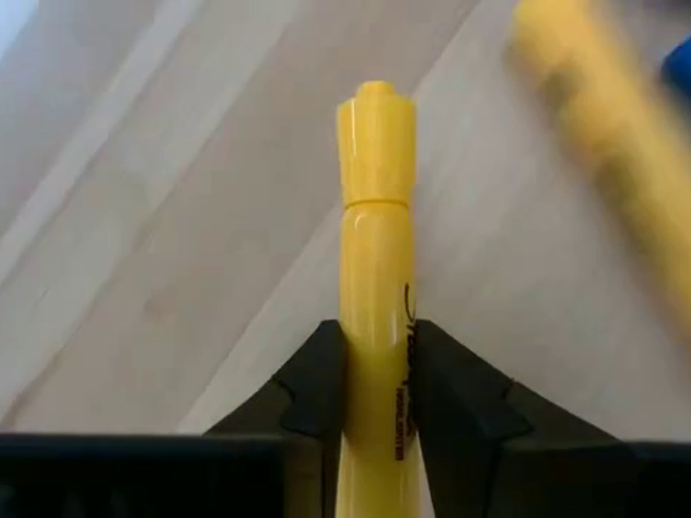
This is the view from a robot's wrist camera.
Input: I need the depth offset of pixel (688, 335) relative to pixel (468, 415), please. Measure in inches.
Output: around 2.2 in
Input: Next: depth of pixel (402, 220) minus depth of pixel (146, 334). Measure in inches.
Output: around -1.8 in
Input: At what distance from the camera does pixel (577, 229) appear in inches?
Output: around 5.0 in
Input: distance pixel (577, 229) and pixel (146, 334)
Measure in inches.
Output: around 5.1 in
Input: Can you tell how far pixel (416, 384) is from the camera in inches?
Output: around 3.0 in
